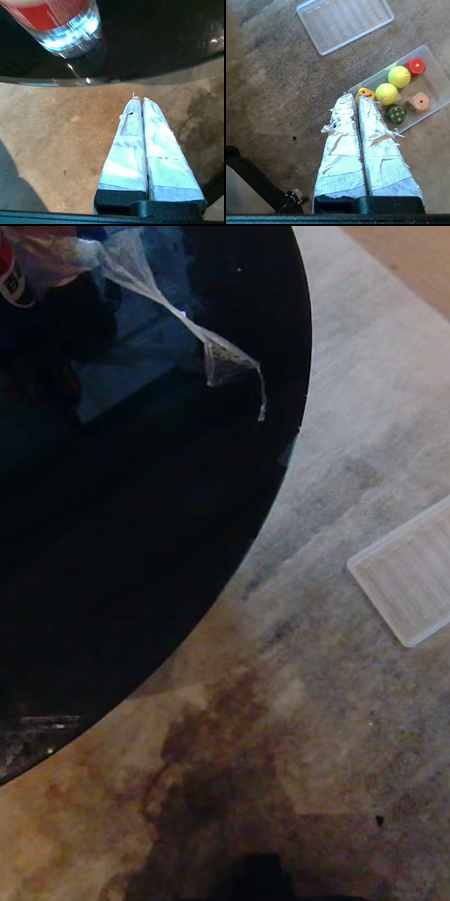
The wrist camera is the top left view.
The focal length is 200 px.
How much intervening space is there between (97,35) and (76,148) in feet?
1.665

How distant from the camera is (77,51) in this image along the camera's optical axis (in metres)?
0.182

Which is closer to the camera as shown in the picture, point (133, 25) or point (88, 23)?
point (88, 23)

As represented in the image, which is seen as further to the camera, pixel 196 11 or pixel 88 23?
pixel 196 11

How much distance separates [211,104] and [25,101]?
1.972 ft

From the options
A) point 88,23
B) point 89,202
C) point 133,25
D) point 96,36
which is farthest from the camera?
point 89,202

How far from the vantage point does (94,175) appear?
634 mm

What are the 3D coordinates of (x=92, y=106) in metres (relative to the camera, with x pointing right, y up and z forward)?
(-0.064, 0.019, 0.654)

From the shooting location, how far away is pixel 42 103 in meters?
0.669

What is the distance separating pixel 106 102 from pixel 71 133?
0.149 m

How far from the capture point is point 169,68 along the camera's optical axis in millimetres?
196

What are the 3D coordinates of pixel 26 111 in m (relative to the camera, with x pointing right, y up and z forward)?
(-0.280, 0.003, 0.671)

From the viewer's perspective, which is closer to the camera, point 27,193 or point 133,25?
point 133,25

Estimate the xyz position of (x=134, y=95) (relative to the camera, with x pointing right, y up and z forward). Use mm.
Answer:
(72, 53, 642)

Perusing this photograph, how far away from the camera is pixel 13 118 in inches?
26.47

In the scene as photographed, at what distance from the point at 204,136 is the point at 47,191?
0.526m

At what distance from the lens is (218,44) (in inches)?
7.66

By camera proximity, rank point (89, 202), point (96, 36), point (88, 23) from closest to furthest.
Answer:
point (88, 23) < point (96, 36) < point (89, 202)

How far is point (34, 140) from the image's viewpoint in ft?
2.166

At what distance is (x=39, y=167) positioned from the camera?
0.651 metres

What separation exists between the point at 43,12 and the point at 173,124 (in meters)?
0.567

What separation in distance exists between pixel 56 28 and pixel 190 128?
0.572 m

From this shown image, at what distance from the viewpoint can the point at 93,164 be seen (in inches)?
25.12
